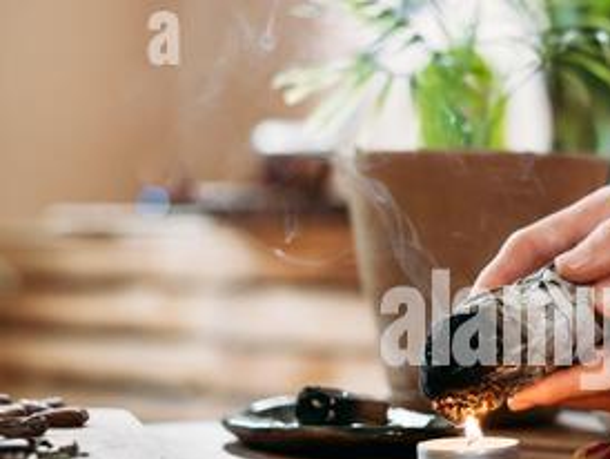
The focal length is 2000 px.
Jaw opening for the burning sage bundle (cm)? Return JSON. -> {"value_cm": 3.5}
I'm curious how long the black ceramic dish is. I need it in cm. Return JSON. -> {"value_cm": 9.1}
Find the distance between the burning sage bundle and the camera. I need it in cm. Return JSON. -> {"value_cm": 71.3}
